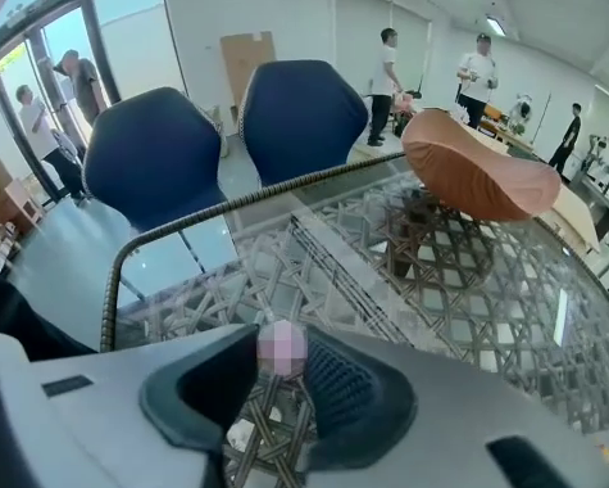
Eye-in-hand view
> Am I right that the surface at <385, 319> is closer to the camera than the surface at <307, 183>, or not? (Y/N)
Y
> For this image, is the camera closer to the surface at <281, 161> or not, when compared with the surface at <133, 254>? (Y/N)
N
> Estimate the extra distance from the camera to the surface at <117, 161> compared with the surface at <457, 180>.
22.6 cm
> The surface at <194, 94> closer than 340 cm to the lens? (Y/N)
Y
